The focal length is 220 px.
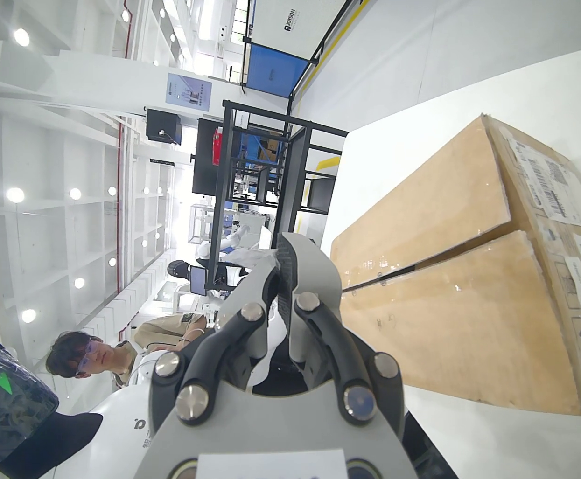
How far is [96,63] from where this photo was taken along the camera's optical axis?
9.754 feet

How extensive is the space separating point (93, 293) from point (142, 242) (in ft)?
4.790

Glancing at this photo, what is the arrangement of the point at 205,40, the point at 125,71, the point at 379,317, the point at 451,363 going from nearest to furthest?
the point at 451,363 < the point at 379,317 < the point at 125,71 < the point at 205,40

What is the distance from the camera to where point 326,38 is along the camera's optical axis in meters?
2.776

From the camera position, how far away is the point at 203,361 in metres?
0.065

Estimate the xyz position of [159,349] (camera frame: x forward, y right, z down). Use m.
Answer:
(0.874, -0.522, 0.443)

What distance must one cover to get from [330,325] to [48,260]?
16.471 ft

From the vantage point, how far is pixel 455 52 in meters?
1.038

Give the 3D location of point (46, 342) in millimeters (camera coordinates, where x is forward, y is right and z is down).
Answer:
(3232, -3849, 1619)

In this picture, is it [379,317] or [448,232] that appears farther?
[379,317]

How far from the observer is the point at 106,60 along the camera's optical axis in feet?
9.830

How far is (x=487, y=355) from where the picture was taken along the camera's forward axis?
16.3 centimetres

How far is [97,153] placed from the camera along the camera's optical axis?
4075mm

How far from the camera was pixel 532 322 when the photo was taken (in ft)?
0.450

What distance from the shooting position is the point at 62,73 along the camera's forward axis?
2.886 metres

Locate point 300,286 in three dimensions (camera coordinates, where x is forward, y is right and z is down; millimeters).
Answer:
(97, 4, 22)

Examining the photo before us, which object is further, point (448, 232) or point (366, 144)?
point (366, 144)

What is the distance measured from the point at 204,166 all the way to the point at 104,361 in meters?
2.917

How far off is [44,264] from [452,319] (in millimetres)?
4999

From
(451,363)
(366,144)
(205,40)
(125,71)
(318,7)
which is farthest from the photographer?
(205,40)

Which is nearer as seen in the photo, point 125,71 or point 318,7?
point 318,7

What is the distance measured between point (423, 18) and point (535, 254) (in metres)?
1.896

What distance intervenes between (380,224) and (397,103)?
1522mm
